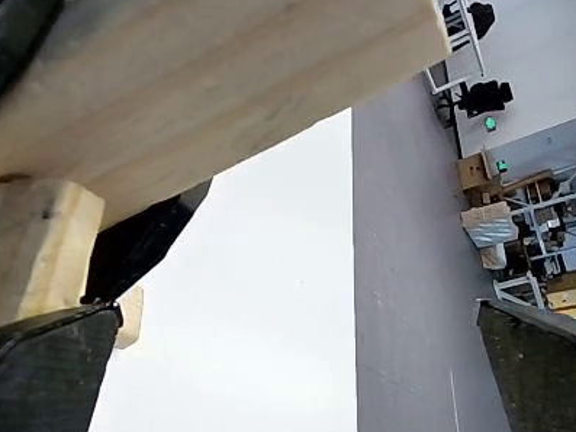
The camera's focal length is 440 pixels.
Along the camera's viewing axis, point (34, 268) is 0.091 meters out.
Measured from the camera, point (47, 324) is 0.070 meters away.
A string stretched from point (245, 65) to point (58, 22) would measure 0.034 meters.
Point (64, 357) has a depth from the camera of 0.071 meters.
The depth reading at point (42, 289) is 0.089 meters.
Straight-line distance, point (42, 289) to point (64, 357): 0.023 meters.
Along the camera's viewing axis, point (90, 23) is 0.082 meters out.
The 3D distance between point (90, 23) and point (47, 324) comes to 0.051 meters.
